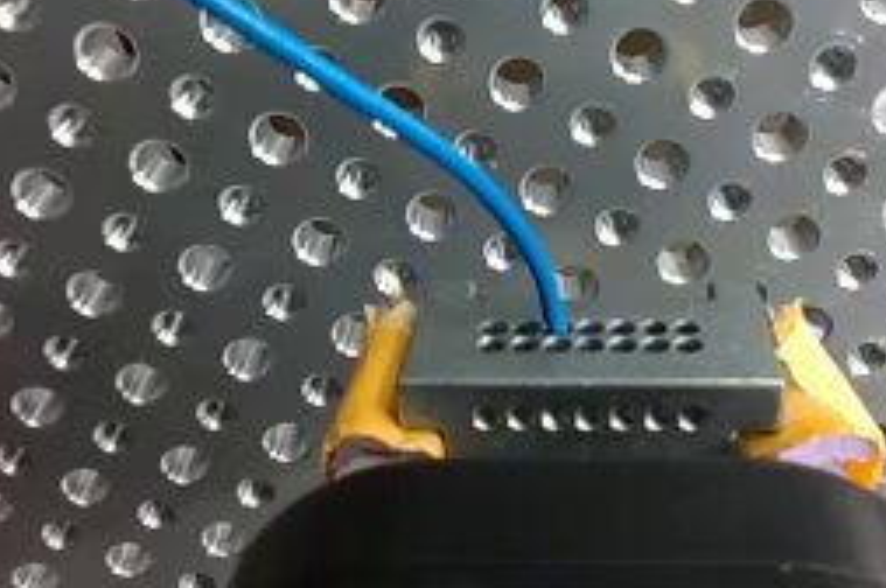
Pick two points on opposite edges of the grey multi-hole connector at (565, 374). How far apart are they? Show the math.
Real span ≈ 4.0 cm
Edge pixels: (404, 379), (778, 369)
Apparent span = √((778 − 404)² + (379 − 369)²) = 374 px
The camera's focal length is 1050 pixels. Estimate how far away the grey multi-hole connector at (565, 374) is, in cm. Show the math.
Depth = focal length × real span ÷ apparent span = 1050 × 4.0 ÷ 374 = 11.2 cm
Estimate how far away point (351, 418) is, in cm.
11.5
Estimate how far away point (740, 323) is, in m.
0.120
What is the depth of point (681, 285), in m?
0.189
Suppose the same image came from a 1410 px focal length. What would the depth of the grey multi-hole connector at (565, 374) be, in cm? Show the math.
Depth = focal length × real span ÷ apparent span = 1410 × 4.0 ÷ 374 = 15.1 cm
